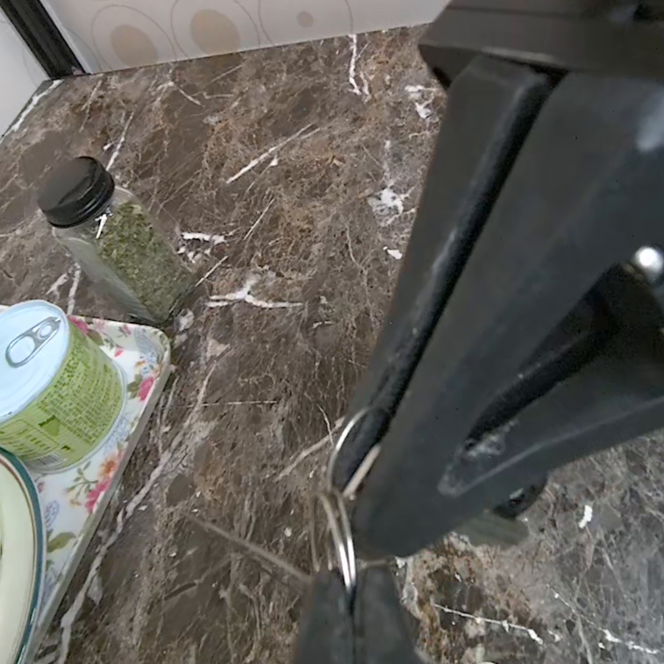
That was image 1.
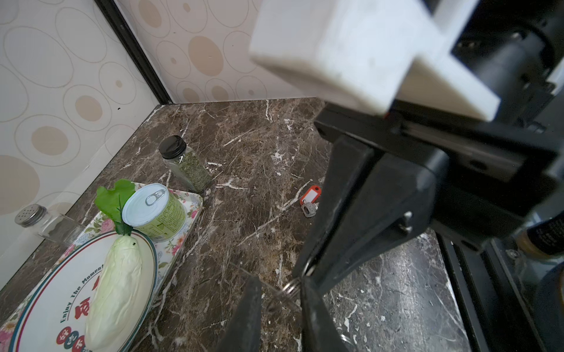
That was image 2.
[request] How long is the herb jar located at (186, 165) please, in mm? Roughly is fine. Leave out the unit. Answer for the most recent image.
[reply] 117
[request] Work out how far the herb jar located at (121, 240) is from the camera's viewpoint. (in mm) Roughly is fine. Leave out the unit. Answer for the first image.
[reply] 356
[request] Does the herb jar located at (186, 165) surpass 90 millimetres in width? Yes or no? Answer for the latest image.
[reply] no
